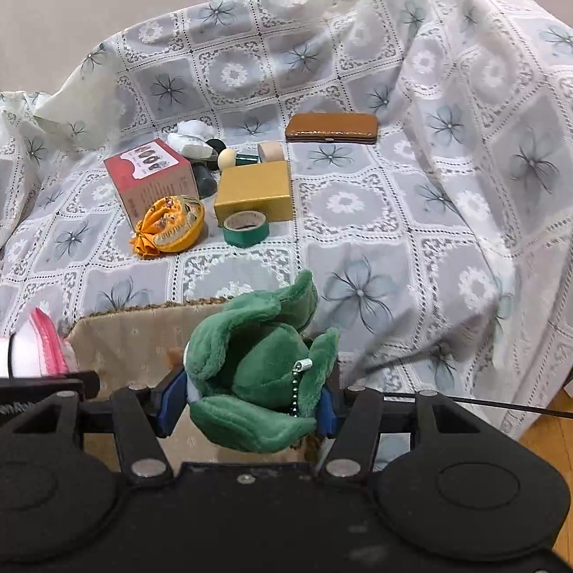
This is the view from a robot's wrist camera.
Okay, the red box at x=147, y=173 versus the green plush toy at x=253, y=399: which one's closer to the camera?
green plush toy
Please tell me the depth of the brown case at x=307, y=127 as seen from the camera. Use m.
0.494
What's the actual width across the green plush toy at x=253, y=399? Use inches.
2.5
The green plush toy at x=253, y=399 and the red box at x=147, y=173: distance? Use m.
0.346
